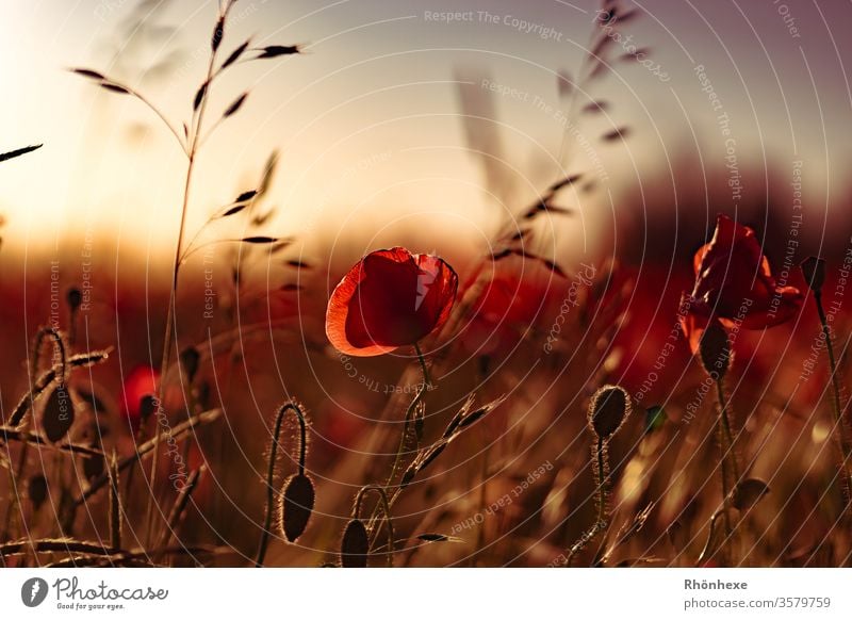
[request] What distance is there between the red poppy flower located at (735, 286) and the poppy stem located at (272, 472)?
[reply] About 17.3cm
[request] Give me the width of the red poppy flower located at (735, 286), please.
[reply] About 4.0cm
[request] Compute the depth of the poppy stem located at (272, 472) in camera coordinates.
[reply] About 46.3cm
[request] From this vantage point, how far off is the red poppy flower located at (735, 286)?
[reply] About 45.1cm
